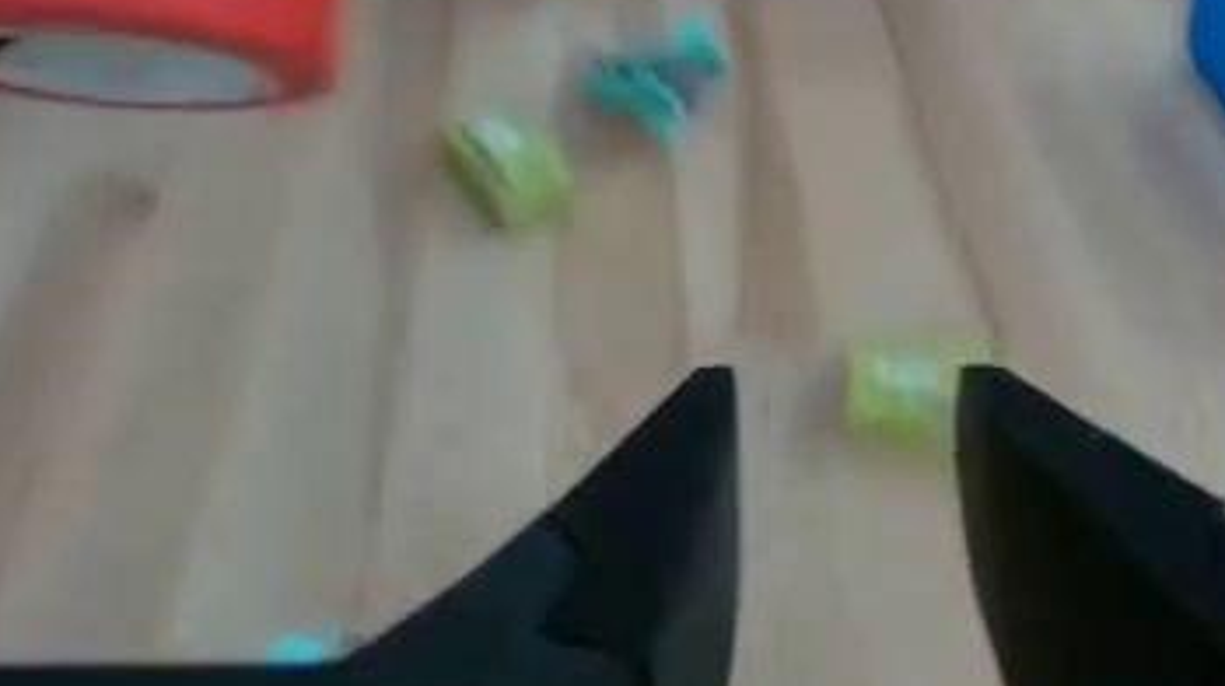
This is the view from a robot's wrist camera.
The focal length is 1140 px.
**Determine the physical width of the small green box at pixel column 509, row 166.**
About 3.4 cm

